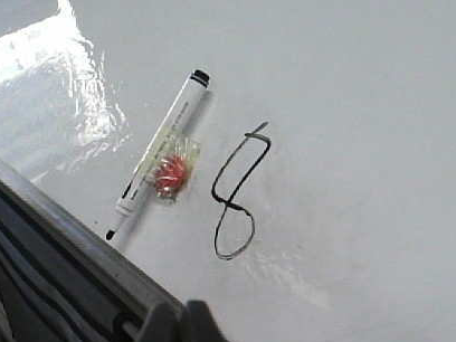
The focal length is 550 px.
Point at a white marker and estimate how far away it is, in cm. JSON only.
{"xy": [191, 93], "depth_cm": 39.4}
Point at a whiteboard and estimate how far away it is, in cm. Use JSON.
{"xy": [378, 294], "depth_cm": 27.4}
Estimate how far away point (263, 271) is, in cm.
32.4
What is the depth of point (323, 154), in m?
0.322
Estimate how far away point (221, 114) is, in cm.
38.9
